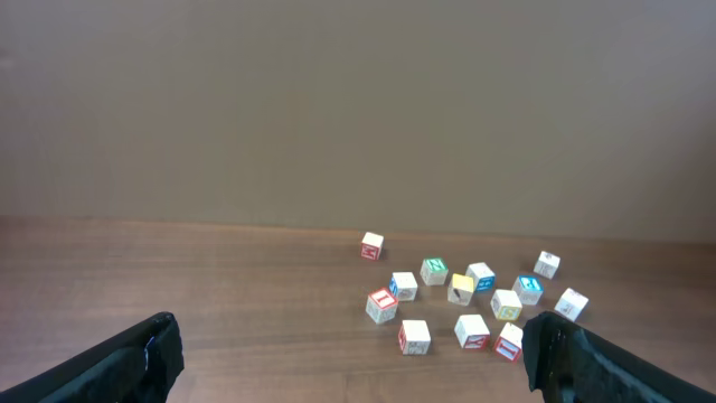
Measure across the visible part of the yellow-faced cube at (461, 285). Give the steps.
Real size ≈ 4.1 cm
Edge pixels: (456, 302), (465, 276)
Apparent size = √((465 − 456)² + (302 − 276)²) = 28 px
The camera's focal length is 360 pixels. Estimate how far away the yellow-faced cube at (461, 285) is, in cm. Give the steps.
Distance = focal length × real size / apparent size = 360 × 4.1 / 28 = 52.7 cm
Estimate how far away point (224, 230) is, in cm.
61.2
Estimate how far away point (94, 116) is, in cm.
51.2
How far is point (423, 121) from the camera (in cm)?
56.4
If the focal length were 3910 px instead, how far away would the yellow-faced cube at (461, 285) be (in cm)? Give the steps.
Distance = focal length × real size / apparent size = 3910 × 4.1 / 28 = 572.5 cm
